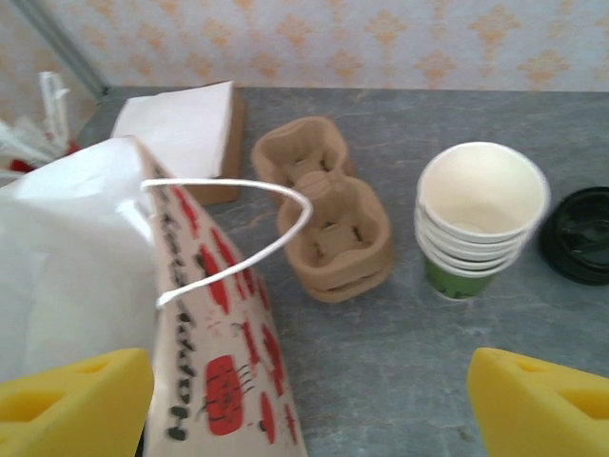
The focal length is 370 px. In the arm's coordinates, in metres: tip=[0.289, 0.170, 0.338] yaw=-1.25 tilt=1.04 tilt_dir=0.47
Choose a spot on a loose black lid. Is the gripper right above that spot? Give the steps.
Loose black lid: pixel (580, 233)
Spot straight below the gripper: (386, 436)
Offset right in the picture ~ 0.216 m
Offset up in the picture ~ 0.176 m
Picture right, in the arm's axes = (cos(yaw), sin(yaw)) = (cos(-1.25), sin(-1.25)) = (0.315, -0.949)
Picture up, in the arm's axes = (-sin(yaw), cos(yaw)) = (0.949, 0.315)
Move = offset right * picture right + offset up * picture up = 0.216 * (0.315, -0.949) + 0.176 * (0.949, 0.315) = (0.235, -0.150) m
Goal = tip + move = (0.289, 0.170) + (0.235, -0.150) = (0.524, 0.020) m
Distance to move = sqrt(0.235**2 + (-0.150)**2) = 0.279 m
Lined up (within 0.02 m)? 0.279 >= 0.02, so no
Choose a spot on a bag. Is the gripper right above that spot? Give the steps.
Bag: pixel (205, 381)
Spot straight below the gripper: (386, 436)
Offset right in the picture ~ -0.083 m
Offset up in the picture ~ 0.017 m
Picture right, in the arm's axes = (cos(yaw), sin(yaw)) = (cos(-1.25), sin(-1.25)) = (0.315, -0.949)
Picture up, in the arm's axes = (-sin(yaw), cos(yaw)) = (0.949, 0.315)
Move = offset right * picture right + offset up * picture up = -0.083 * (0.315, -0.949) + 0.017 * (0.949, 0.315) = (-0.010, 0.084) m
Goal = tip + move = (0.289, 0.170) + (-0.010, 0.084) = (0.279, 0.254) m
Distance to move = sqrt((-0.010)**2 + 0.084**2) = 0.085 m
Lined up (within 0.02 m)? 0.085 >= 0.02, so no
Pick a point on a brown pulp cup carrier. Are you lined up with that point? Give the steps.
Brown pulp cup carrier: pixel (328, 214)
Spot straight below the gripper: (386, 436)
Offset right in the picture ~ -0.035 m
Offset up in the picture ~ 0.211 m
Picture right, in the arm's axes = (cos(yaw), sin(yaw)) = (cos(-1.25), sin(-1.25)) = (0.315, -0.949)
Picture up, in the arm's axes = (-sin(yaw), cos(yaw)) = (0.949, 0.315)
Move = offset right * picture right + offset up * picture up = -0.035 * (0.315, -0.949) + 0.211 * (0.949, 0.315) = (0.189, 0.100) m
Goal = tip + move = (0.289, 0.170) + (0.189, 0.100) = (0.478, 0.270) m
Distance to move = sqrt(0.189**2 + 0.100**2) = 0.214 m
Lined up (within 0.02 m)? 0.214 >= 0.02, so no
